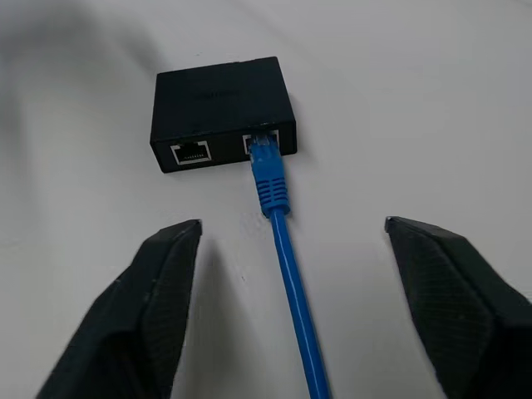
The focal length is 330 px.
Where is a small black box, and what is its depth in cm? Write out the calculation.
Location: (209, 108)
Edges: (152, 124), (290, 103)
Apparent size = sqrt((290 - 152)^2 + (124 - 103)^2) = 140 px
Actual size: about 5.6 cm
Depth = focal length * actual size / apparent size = 330 * 5.6 / 140 = 13.2 cm
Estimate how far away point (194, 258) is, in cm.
9.6
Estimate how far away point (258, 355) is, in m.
0.098
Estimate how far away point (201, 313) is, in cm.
10.6
